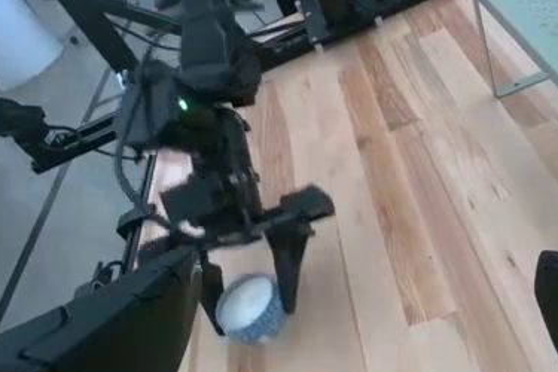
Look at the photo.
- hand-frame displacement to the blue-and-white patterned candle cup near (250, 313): left by 74 millimetres, down by 190 millimetres, forward by 253 millimetres
